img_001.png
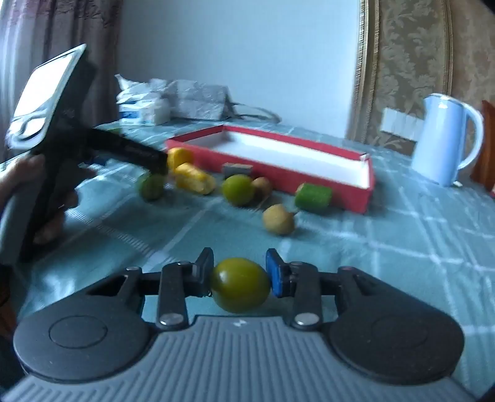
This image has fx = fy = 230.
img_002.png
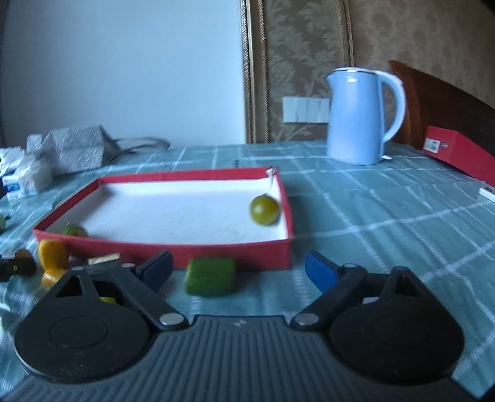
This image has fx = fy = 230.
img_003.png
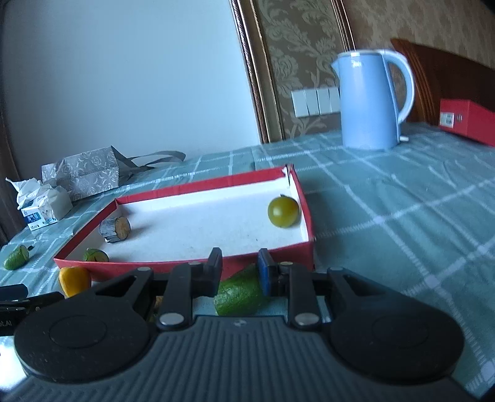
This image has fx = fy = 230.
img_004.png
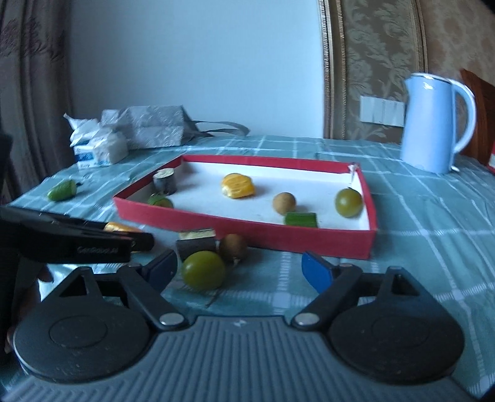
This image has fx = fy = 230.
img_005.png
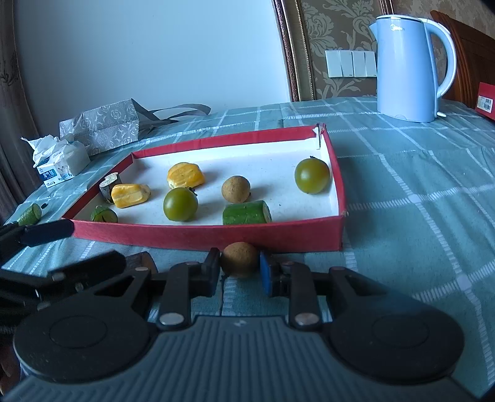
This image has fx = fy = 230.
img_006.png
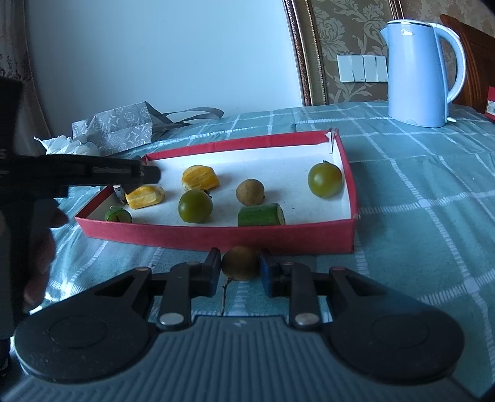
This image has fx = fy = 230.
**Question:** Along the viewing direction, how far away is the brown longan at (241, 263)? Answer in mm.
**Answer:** 127 millimetres

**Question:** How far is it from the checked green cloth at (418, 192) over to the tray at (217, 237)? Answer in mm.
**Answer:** 218 millimetres

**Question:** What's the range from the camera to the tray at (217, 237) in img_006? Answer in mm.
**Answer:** 178 millimetres

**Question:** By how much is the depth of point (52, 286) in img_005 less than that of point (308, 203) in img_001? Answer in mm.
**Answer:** 180 millimetres

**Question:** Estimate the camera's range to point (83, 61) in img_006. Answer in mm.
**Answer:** 708 millimetres

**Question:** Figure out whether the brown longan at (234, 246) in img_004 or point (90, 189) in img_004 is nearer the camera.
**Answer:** The brown longan at (234, 246) in img_004

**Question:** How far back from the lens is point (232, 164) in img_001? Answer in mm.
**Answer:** 312 millimetres

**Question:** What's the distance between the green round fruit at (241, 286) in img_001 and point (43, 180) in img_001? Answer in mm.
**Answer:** 184 millimetres

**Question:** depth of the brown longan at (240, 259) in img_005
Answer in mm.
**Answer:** 129 millimetres

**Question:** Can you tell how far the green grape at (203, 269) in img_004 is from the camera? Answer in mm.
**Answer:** 170 millimetres

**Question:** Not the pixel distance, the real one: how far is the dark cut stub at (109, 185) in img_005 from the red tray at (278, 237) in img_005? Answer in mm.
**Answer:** 247 millimetres

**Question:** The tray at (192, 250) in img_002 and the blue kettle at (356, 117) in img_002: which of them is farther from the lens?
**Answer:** The blue kettle

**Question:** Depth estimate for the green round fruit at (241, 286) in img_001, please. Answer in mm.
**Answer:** 102 millimetres

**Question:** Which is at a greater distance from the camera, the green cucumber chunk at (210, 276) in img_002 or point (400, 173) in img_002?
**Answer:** Point (400, 173) in img_002

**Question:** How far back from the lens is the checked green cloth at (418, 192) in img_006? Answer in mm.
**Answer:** 198 millimetres

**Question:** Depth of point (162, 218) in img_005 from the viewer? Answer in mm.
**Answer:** 244 millimetres

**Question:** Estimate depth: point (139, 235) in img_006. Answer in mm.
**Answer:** 210 millimetres

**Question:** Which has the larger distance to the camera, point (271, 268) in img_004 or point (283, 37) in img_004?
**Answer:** Point (283, 37) in img_004

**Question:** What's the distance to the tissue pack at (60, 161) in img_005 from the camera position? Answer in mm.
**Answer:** 437 millimetres

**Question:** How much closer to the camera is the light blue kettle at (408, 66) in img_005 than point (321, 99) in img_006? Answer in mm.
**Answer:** 331 millimetres

